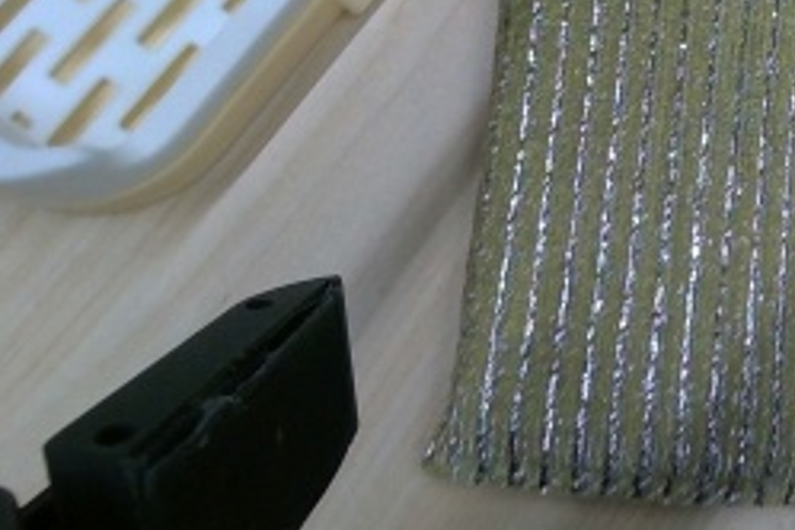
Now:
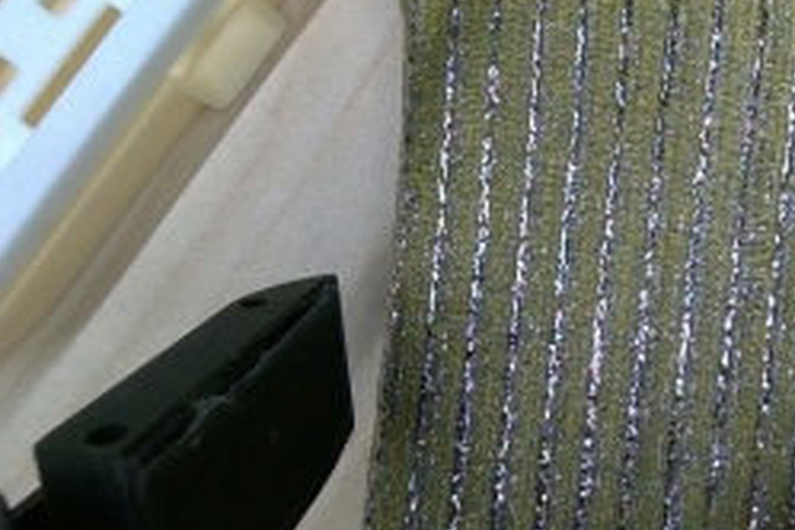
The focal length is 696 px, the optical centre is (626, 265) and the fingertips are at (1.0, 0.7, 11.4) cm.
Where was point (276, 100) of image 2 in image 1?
[395, 11]
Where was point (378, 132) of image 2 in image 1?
[473, 36]
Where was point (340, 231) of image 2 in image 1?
[442, 105]
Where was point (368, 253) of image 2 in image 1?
[462, 121]
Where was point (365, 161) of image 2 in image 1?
[462, 57]
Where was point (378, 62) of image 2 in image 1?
out of view
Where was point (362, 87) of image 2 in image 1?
[460, 5]
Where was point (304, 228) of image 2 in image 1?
[414, 103]
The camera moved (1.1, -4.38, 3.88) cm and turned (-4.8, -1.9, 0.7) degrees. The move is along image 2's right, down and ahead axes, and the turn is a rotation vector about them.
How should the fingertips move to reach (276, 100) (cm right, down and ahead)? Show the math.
Same point in image 1: (395, 11)
Lens distortion: small
Without the rotation = (395, 11) rotated by (4.8, 1.9, -0.7) degrees = (409, -51)
Shift in y = -51 - 100 = -151 px
Pixels from centre = -51 - 265 = -316 px
Depth = (focal length × move down - pixels from centre × move ahead) / shift = (696 × (-4.38) - (-316) × 3.88) / (-151) = (-3048.48 - (-1226.08)) / (-151) = -1822.4 / (-151) = 12.1 cm
Right of the camera = (x - centre x) × depth / focal length = (276 - 626) × 12.1 / 696 = -6.1 cm
Down from the camera = (y - centre y) × depth / focal length = (100 - 265) × 12.1 / 696 = -2.9 cm
From the fingertips = (right, down, depth) - fingertips = (-6.1, -2.9, 12.1) - (1.0, 0.7, 11.4) = (-7.1, -3.6, 0.7) cm
Between the fingers? no
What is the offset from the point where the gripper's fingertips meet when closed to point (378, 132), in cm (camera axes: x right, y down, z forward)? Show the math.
Same point in image 1: (473, 36)
Lens distortion: small
Without the rotation = (473, 36) rotated by (4.8, 1.9, -0.7) degrees = (489, -27)
Shift in y = -27 - 132 = -159 px
Pixels from centre = -27 - 265 = -292 px
Depth = (focal length × move down - pixels from centre × move ahead) / shift = (696 × (-4.38) - (-292) × 3.88) / (-159) = (-3048.48 - (-1132.96)) / (-159) = -1915.52 / (-159) = 12.0 cm
Right of the camera = (x - centre x) × depth / focal length = (378 - 626) × 12.0 / 696 = -4.3 cm
Down from the camera = (y - centre y) × depth / focal length = (132 - 265) × 12.0 / 696 = -2.3 cm
From the fingertips = (right, down, depth) - fingertips = (-4.3, -2.3, 12.0) - (1.0, 0.7, 11.4) = (-5.3, -3.0, 0.6) cm
Between the fingers? no
